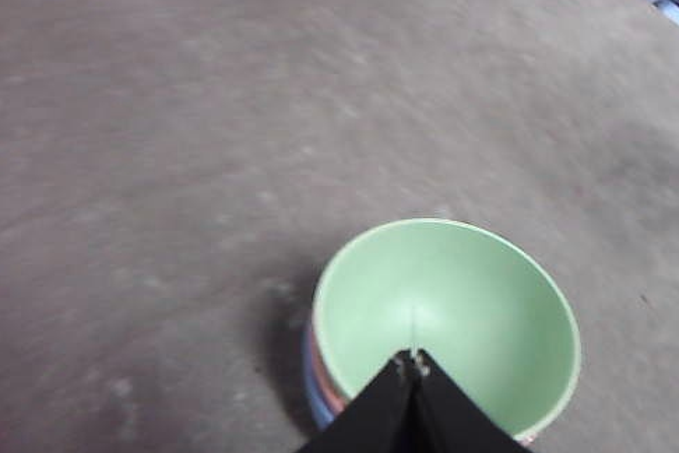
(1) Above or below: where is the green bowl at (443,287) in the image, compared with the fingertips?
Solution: The green bowl at (443,287) appears above the fingertips in the image.
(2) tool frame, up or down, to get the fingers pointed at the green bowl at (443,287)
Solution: Move the gripper down.
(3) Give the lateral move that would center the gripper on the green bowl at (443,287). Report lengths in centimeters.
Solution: Estimate: 2.2 centimeters right.
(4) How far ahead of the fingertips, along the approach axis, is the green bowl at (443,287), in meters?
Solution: About 0.279 meters along the axis.
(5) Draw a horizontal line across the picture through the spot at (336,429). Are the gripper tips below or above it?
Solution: In the picture, the gripper tips are above the spot at (336,429).
